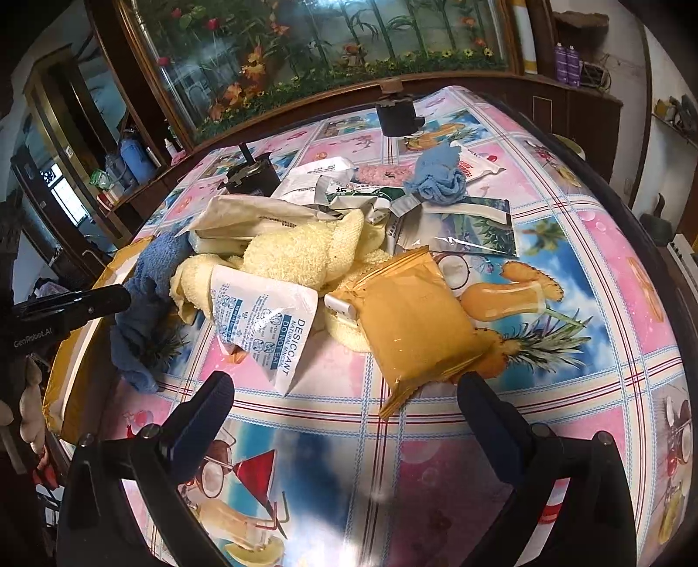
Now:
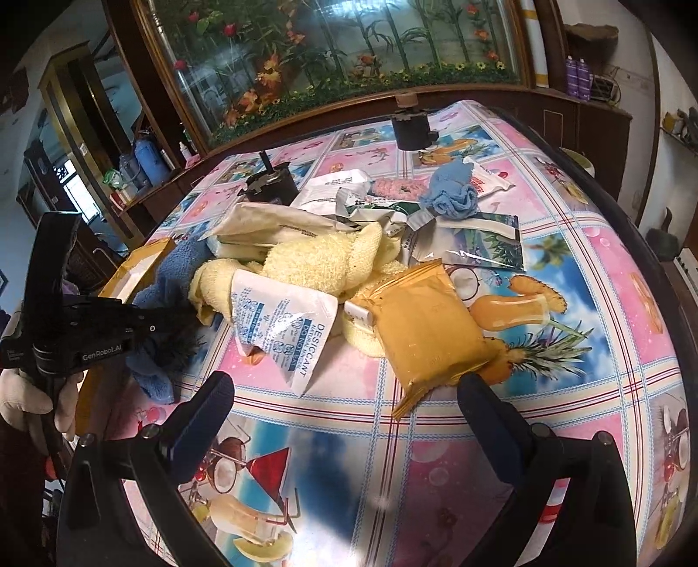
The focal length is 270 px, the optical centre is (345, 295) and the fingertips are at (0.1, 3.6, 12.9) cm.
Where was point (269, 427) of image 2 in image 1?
[254, 429]
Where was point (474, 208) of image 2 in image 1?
[462, 192]
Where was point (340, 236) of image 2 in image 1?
[319, 226]
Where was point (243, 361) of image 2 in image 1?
[227, 360]
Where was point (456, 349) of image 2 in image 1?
[446, 342]
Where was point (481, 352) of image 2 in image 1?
[474, 344]
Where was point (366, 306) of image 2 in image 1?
[348, 299]
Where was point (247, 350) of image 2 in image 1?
[229, 348]
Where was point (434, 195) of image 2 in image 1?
[419, 180]
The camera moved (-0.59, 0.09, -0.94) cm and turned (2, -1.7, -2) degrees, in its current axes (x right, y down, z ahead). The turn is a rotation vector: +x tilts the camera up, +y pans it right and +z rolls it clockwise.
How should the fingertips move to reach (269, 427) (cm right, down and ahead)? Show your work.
In image 1: (254, 429)
Lens distortion: too large to triangulate
Depth ≈ 15.1 cm
Right of the camera ≈ -4.8 cm
Down from the camera ≈ 8.3 cm
From the fingertips = (right, down, depth) - fingertips = (-4.8, 8.3, 15.1) - (0.1, 3.6, 12.9) = (-4.9, 4.7, 2.2) cm
If I closed now, would that point be between the fingertips? no
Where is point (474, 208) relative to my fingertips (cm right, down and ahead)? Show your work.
In image 1: (462, 192)
Lens distortion: too large to triangulate
Depth ≈ 19.0 cm
Right of the camera ≈ 10.3 cm
Down from the camera ≈ -7.0 cm
From the fingertips = (right, down, depth) - fingertips = (10.3, -7.0, 19.0) - (0.1, 3.6, 12.9) = (10.2, -10.6, 6.1) cm
If I closed now, would that point be between the fingertips? no
